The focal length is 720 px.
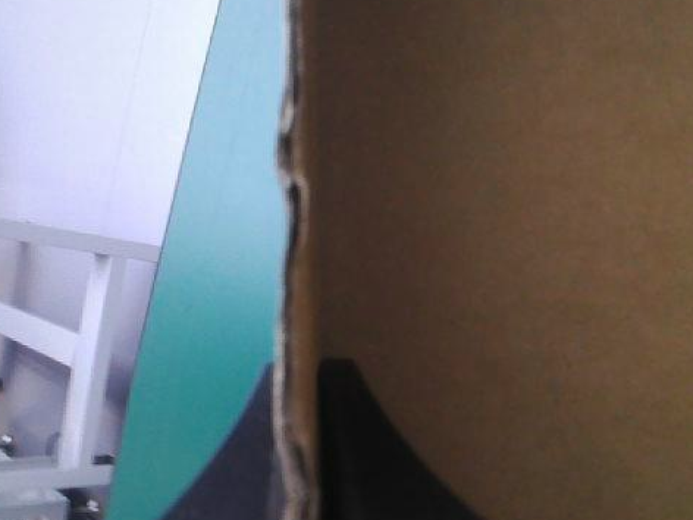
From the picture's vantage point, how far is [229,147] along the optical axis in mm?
457

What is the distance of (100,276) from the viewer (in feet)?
4.580

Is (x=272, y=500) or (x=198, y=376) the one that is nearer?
(x=272, y=500)

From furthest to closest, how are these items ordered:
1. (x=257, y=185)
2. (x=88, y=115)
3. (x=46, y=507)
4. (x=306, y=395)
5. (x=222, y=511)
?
(x=88, y=115) > (x=46, y=507) > (x=257, y=185) > (x=306, y=395) > (x=222, y=511)

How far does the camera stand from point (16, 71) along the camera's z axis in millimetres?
2868

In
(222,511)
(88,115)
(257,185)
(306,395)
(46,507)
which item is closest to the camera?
(222,511)

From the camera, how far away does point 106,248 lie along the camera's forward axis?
136.5 centimetres

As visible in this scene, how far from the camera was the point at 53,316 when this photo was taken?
2471 millimetres

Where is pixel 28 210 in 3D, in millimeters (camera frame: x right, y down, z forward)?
(-1158, -179, 2592)

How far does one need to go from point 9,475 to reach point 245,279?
3.908 ft

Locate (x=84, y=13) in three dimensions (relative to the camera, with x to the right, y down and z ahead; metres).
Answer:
(-0.932, -0.877, 2.512)

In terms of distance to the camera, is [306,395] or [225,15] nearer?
[306,395]

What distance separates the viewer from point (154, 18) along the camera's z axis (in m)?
2.166

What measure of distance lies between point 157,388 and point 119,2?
7.123ft

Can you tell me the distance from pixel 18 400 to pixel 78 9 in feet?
4.689

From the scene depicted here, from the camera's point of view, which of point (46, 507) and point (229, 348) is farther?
point (46, 507)

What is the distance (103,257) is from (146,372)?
961mm

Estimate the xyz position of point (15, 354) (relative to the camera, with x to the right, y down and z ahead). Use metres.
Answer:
(-1.226, 0.351, 2.661)

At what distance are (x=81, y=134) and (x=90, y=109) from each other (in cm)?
9.0

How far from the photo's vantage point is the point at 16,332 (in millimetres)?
2497

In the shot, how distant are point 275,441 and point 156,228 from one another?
197.3 centimetres

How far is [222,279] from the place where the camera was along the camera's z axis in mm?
450

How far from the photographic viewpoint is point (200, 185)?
1.561 ft
